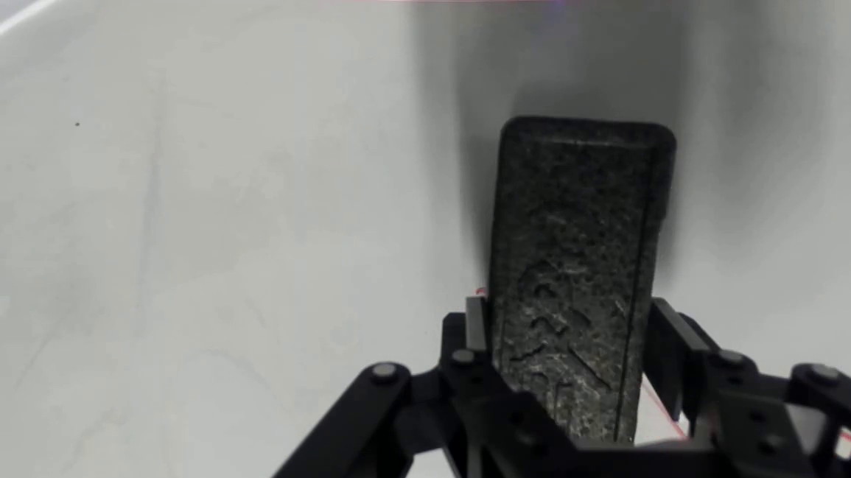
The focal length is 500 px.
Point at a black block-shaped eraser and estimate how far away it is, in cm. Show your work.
Pixel: (578, 244)
Edge pixels: (488, 270), (651, 289)
Size in the image = sqrt((651 - 488)**2 + (289 - 270)**2) = 164 px
Actual size ~ 4.9 cm
Depth = focal length * actual size / size in the image = 500 * 4.9 / 164 = 14.9 cm
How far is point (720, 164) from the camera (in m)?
0.18
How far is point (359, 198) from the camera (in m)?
0.20
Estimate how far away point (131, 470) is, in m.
0.23
